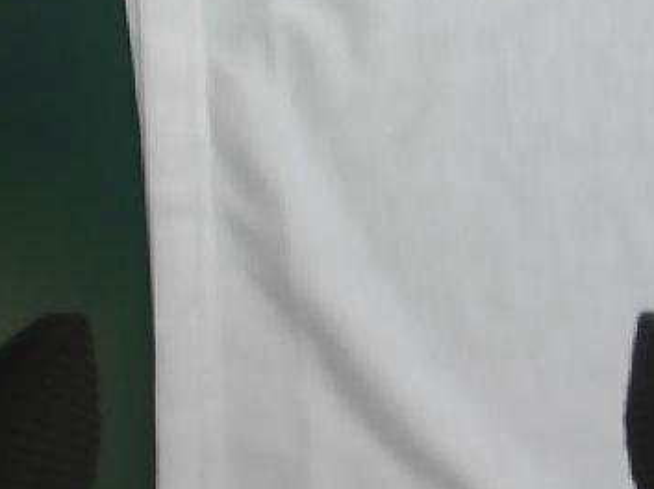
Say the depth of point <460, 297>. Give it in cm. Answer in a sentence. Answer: The estimated depth of point <460, 297> from the camera is 31.5 centimeters.
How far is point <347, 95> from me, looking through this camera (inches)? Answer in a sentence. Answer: In this image, the depth of point <347, 95> is roughly 12.5 inches.
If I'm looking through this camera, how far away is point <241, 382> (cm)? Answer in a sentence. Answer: The distance between the lens and point <241, 382> is 31.7 centimeters.
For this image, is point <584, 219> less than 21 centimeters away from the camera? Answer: No
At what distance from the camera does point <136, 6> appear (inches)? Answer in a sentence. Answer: The distance between the lens and point <136, 6> is 12.6 inches.
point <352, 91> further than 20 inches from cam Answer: No
